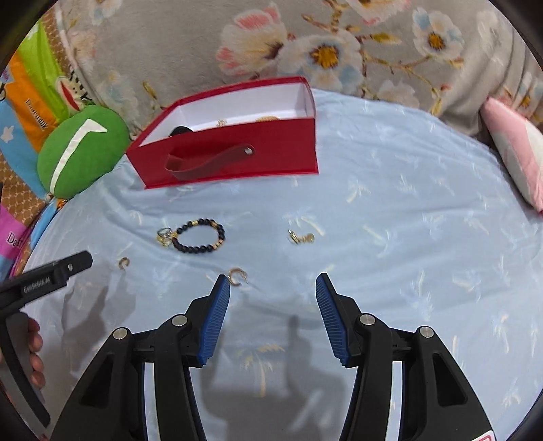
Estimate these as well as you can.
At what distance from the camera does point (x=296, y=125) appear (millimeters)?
245 mm.
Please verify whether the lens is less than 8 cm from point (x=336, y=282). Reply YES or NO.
NO.
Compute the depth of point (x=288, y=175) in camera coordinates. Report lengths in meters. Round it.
0.31 m.
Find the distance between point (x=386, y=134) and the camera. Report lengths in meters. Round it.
0.36 m.
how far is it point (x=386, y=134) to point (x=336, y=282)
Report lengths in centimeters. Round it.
35 cm.
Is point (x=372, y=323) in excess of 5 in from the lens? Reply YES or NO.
NO.
